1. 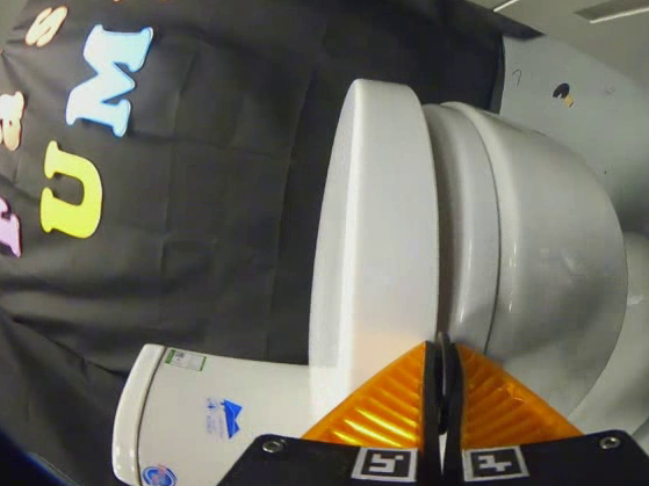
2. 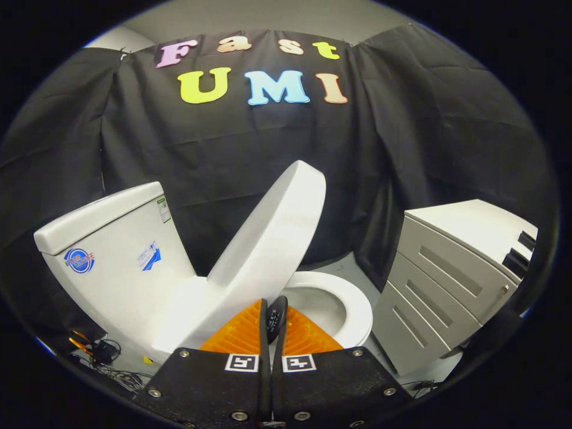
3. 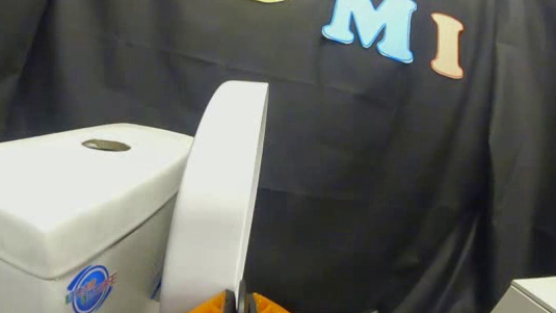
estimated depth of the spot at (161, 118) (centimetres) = 93
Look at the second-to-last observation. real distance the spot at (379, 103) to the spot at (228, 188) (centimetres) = 110
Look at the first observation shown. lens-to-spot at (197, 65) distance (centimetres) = 92
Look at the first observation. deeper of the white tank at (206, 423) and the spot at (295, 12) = spot at (295, 12)
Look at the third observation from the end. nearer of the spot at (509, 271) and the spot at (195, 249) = spot at (509, 271)
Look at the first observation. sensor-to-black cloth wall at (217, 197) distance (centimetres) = 102
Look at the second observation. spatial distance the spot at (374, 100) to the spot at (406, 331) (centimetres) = 136
